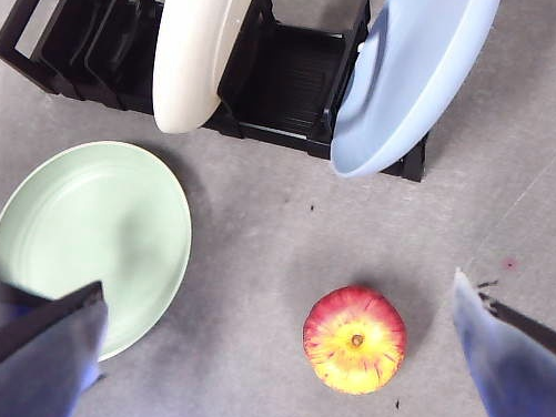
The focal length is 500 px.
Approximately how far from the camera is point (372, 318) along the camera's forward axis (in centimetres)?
32.9

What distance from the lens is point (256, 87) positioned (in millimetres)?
466

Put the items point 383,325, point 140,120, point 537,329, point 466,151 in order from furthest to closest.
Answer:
1. point 140,120
2. point 466,151
3. point 383,325
4. point 537,329

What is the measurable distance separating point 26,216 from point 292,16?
1.048ft

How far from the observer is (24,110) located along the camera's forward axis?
53.3 cm

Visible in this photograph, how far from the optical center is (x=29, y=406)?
86mm

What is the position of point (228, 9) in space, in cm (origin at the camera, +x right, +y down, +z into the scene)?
(-3.2, -12.6, 31.5)

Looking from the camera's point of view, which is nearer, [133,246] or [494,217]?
[494,217]

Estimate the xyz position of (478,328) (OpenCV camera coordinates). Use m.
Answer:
(0.043, 0.026, 0.108)

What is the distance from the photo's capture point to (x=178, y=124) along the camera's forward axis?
1.191 feet

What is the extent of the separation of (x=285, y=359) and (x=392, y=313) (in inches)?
4.16

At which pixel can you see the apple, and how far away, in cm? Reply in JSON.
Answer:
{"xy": [354, 341], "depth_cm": 32.8}

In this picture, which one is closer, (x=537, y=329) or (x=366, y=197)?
(x=537, y=329)

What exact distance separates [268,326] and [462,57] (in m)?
0.253

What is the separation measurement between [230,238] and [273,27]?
20.0 centimetres

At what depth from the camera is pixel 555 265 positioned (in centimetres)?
36.7

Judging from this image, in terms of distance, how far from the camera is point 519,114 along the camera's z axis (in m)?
0.404

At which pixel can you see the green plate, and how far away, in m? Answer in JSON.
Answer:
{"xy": [92, 240], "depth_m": 0.468}

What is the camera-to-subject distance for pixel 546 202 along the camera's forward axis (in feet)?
1.248

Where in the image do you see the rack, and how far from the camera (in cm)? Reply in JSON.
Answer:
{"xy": [54, 24], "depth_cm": 46.6}

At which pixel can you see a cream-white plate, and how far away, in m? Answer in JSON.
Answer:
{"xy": [204, 29], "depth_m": 0.303}
